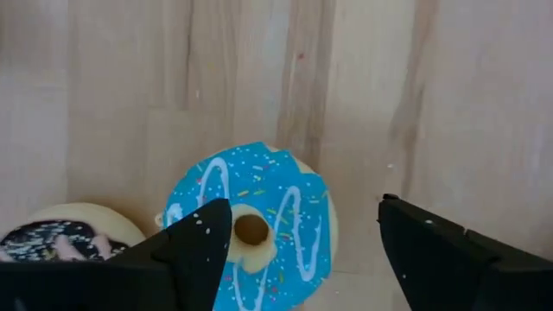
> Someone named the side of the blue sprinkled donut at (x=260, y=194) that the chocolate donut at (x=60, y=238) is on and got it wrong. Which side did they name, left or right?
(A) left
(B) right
(B)
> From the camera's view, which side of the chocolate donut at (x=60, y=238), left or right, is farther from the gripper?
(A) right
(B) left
(B)
